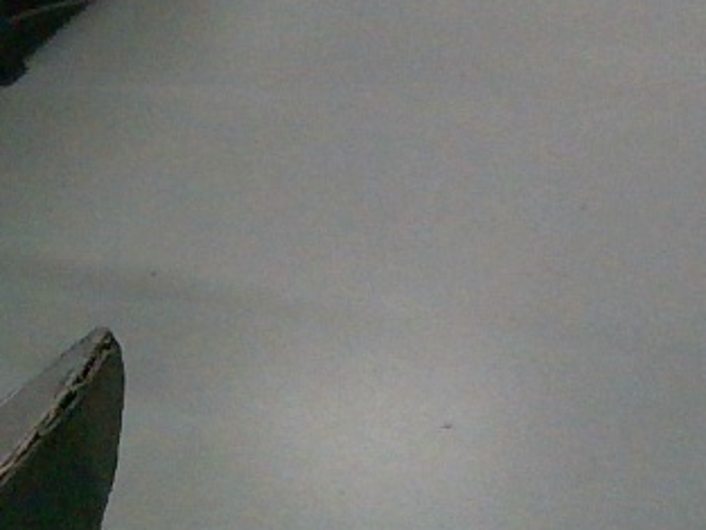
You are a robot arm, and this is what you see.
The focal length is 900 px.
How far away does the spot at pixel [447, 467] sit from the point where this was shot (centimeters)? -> 73.1 cm
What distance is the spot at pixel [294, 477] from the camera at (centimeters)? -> 73.5 cm
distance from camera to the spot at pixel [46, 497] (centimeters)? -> 8.5 cm
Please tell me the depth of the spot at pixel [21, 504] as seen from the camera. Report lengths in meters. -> 0.081 m
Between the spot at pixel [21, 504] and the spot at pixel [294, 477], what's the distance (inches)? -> 26.4 in
